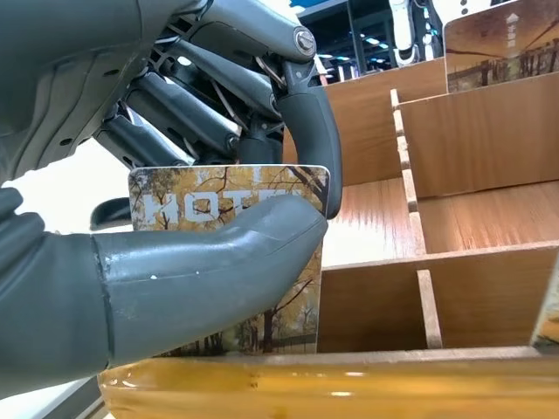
- depth to the spot at column 507, row 144 (m): 0.185
- camera-to-spot at column 489, row 114 distance (m): 0.182
- lens-to-spot at column 528, row 123 distance (m): 0.178
- the spot at column 477, row 33 distance from viewpoint (m): 0.169
- estimated 3D distance, the spot at column 489, row 114 to the spot at column 528, row 123 (m): 0.018
- range to the spot at column 550, row 83 (m): 0.168
- estimated depth of the spot at column 506, row 178 (m): 0.192
